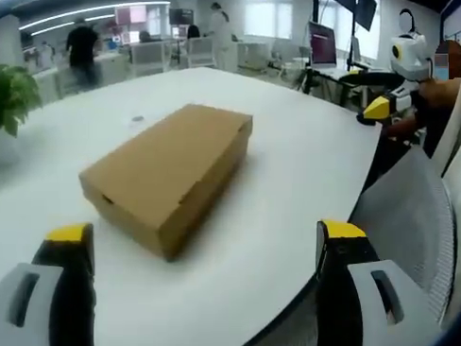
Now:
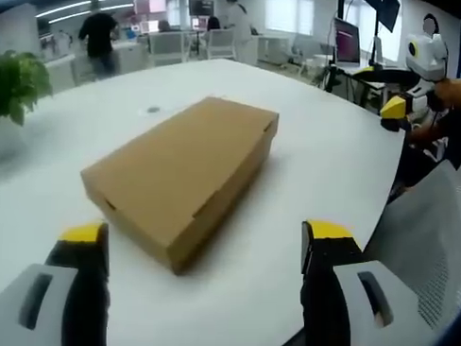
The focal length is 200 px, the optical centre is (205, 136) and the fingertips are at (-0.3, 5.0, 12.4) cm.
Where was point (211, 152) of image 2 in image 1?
[191, 151]
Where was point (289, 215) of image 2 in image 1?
[268, 204]
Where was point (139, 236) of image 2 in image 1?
[132, 227]
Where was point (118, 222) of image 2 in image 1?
[111, 217]
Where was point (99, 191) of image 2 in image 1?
[97, 189]
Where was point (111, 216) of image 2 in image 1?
[105, 212]
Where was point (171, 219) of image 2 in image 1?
[160, 206]
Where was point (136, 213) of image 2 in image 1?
[129, 202]
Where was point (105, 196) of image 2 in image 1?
[103, 192]
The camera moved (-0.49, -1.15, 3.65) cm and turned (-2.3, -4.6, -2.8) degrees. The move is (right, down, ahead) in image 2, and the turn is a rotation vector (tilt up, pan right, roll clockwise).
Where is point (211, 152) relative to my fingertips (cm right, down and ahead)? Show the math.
Match in image 1: (191, 151)
Lens distortion: small
Corrected for the turn = (191, 151) rotated by (2.3, 4.6, 2.8) degrees = (207, 143)
Shift in y = 143 - 152 = -9 px, too small to triangulate
Depth by eye: about 25.6 cm
Right of the camera = (x - centre x) * depth / focal length = (211 - 205) * 25.6 / 200 = 0.8 cm
Down from the camera = (y - centre y) * depth / focal length = (152 - 136) * 25.6 / 200 = 2.0 cm
From the fingertips = (right, down, depth) - fingertips = (0.8, 2.0, 25.6) - (-0.3, 5.0, 12.4) = (1.1, -3.0, 13.2) cm
Between the fingers? no
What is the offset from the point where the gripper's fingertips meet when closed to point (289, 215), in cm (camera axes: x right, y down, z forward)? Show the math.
Match in image 1: (268, 204)
Lens distortion: too large to triangulate
Depth by eye: about 26.5 cm
Right of the camera: about 12.6 cm
Down from the camera: about 11.8 cm
From the fingertips = (right, down, depth) - fingertips = (12.6, 11.8, 26.5) - (-0.3, 5.0, 12.4) = (12.9, 6.8, 14.1) cm
Between the fingers? no
